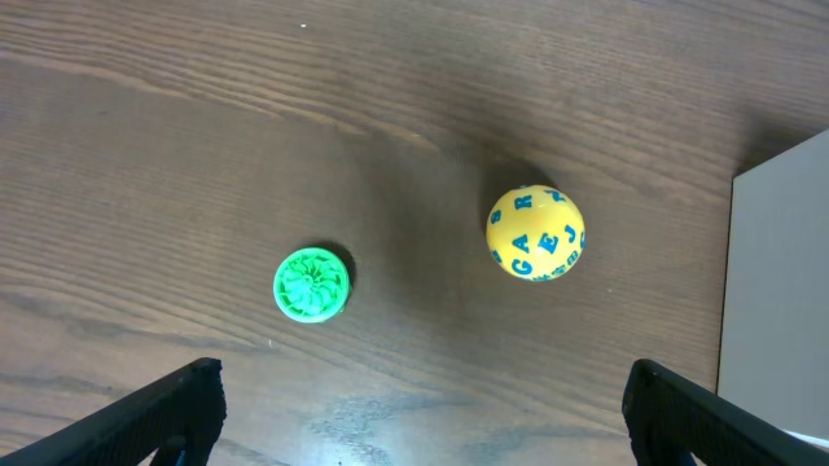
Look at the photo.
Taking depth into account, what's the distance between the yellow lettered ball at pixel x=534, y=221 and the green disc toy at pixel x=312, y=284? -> 0.153 m
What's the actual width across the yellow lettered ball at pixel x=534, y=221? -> 0.062 m
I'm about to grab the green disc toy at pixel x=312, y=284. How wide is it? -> 0.052 m
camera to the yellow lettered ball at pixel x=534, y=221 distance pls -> 0.262 m
